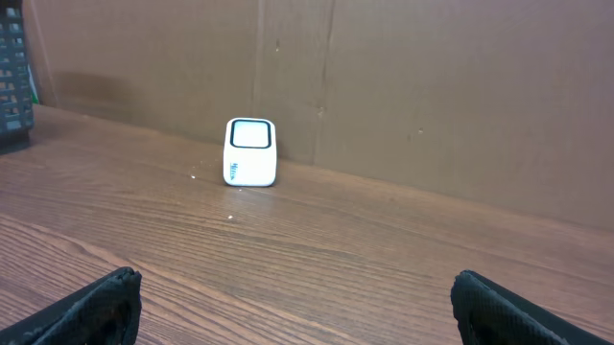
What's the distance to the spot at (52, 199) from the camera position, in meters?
0.445 meters.
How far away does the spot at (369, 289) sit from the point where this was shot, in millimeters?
353 millimeters.
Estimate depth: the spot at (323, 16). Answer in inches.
21.7 inches.
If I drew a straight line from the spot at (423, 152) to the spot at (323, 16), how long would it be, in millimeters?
307 millimeters.
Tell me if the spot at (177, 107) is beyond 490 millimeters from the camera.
Yes.
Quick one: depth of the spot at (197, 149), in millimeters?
677 millimeters.
